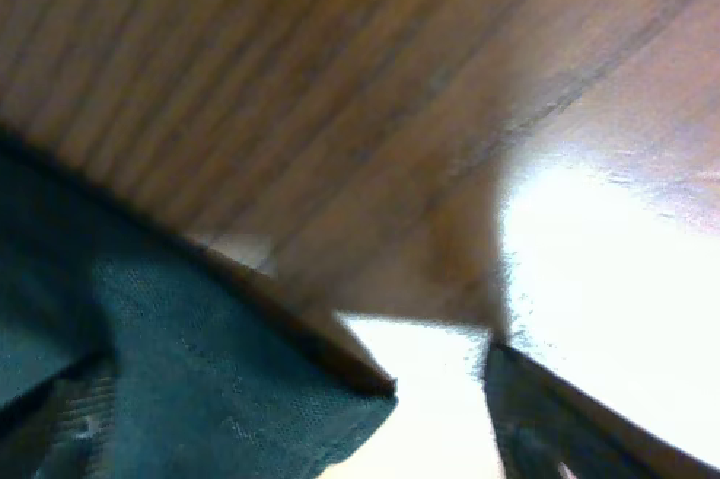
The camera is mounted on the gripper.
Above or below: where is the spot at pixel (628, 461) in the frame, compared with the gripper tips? below
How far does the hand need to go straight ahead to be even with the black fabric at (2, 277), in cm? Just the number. 0.8
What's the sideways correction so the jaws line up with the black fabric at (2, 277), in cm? 5.9 left
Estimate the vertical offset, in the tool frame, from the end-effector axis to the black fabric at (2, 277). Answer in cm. 2.1 up
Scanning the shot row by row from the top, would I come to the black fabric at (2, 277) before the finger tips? yes
